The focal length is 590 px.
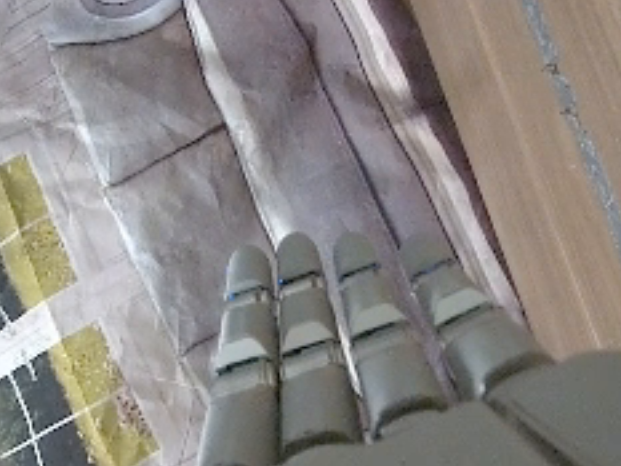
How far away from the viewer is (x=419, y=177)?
637mm

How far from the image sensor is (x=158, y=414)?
60.8 cm

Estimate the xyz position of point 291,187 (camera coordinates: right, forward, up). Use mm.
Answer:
(-24, 667, 43)

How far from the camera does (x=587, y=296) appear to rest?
0.41 meters

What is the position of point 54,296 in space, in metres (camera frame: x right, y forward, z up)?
(-0.271, 0.598, -0.063)

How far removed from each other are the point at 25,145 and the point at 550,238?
53.2cm

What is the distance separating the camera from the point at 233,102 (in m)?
0.66

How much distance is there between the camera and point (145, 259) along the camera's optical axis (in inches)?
24.14

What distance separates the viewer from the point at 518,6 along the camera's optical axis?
380mm

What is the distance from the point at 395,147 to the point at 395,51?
0.09m

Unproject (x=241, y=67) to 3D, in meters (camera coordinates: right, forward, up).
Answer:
(-0.080, 0.675, 0.164)

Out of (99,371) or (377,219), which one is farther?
(377,219)

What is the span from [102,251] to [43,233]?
0.221 feet

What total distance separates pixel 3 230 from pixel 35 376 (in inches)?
5.88

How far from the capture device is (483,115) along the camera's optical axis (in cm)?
51.7

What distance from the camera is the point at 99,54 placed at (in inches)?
27.36

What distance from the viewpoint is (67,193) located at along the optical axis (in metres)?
0.63

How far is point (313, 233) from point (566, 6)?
14.40 inches

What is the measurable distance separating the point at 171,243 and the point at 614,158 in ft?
1.41
